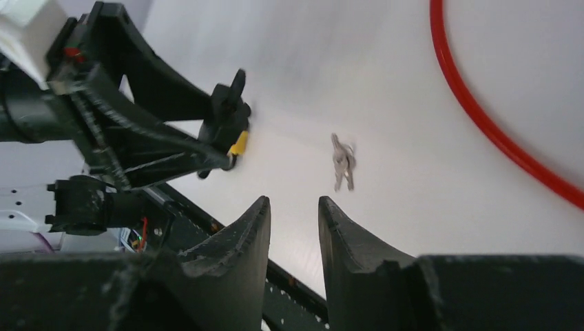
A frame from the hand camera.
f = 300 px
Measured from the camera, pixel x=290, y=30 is 41.9 cm away.
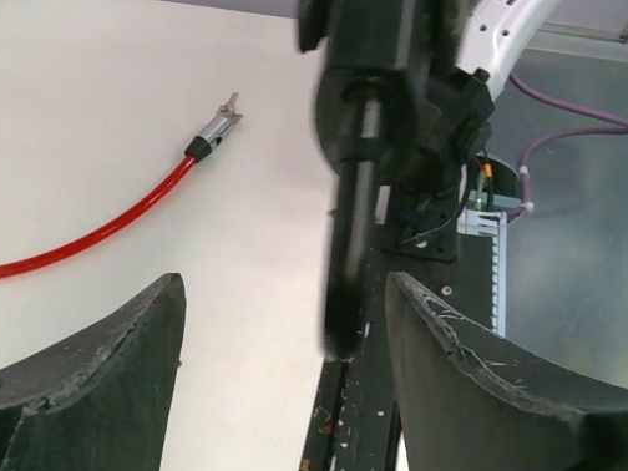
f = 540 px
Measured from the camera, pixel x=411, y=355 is 11.9 cm away.
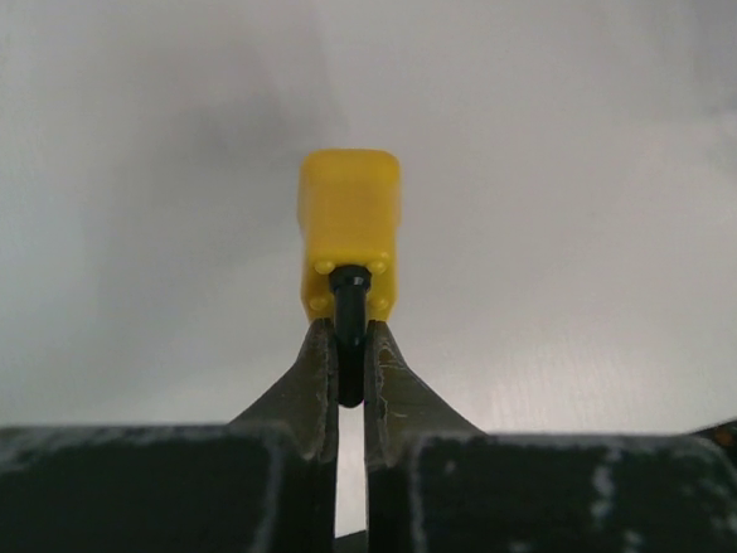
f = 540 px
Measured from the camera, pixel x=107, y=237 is 21.9 cm away.
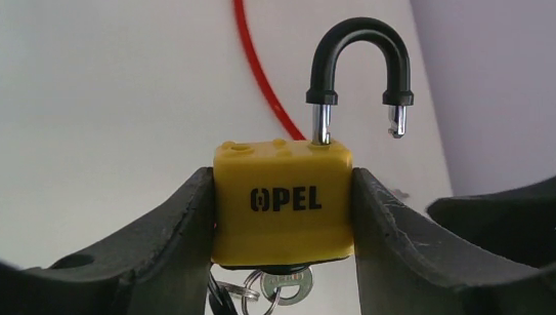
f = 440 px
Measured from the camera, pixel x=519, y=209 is 27.0 cm away.
